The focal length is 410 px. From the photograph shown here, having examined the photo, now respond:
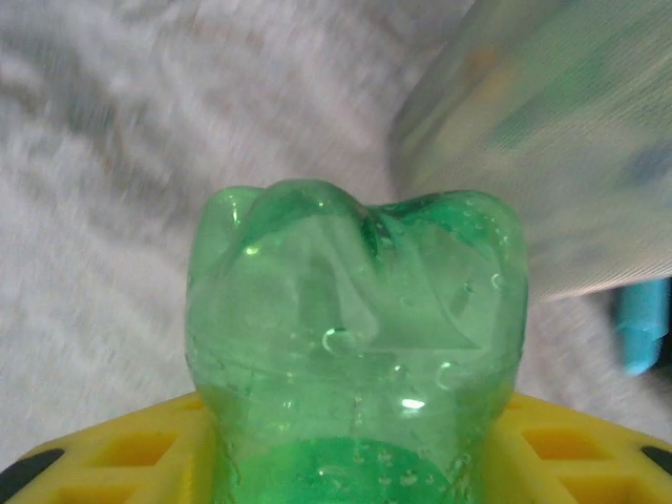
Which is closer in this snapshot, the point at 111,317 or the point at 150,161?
the point at 111,317

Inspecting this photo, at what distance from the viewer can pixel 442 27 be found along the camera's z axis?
1.368 ft

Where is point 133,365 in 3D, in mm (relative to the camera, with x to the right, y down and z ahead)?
(-107, 58, 211)

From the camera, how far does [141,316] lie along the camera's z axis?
220 mm

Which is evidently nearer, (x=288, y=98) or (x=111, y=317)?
(x=111, y=317)

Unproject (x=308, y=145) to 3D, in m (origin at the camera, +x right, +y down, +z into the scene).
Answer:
(-0.024, -0.078, 0.301)

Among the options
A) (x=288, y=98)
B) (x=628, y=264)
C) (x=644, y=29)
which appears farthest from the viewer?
(x=288, y=98)

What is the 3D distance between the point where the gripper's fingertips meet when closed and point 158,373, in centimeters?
15.7

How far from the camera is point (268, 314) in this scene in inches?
2.79

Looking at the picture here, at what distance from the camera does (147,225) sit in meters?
0.238

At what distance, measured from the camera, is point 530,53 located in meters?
0.196

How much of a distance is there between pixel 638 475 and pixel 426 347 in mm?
33

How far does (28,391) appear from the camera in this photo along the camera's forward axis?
0.626 feet

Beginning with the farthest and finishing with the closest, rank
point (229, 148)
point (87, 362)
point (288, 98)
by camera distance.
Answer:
point (288, 98)
point (229, 148)
point (87, 362)

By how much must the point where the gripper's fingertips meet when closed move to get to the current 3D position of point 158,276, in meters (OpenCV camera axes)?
(-0.104, -0.022, 0.137)

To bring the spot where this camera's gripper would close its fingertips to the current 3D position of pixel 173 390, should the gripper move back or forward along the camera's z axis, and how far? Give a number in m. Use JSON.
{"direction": "forward", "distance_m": 0.121}

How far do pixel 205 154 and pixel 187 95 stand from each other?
4.7 centimetres

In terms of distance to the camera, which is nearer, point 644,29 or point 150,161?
point 644,29

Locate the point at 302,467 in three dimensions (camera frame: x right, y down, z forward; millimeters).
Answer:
(-6, 34, 64)

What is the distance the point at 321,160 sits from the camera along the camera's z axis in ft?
0.987

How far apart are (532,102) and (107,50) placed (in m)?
0.261

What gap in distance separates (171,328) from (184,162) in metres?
0.105

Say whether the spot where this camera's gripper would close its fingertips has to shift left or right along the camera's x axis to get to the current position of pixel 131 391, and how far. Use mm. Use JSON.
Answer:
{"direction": "left", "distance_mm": 107}

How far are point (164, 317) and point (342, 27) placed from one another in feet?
0.937

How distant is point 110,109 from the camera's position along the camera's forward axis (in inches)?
9.95

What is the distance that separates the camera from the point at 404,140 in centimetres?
30.4

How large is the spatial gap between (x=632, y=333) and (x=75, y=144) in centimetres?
43.4
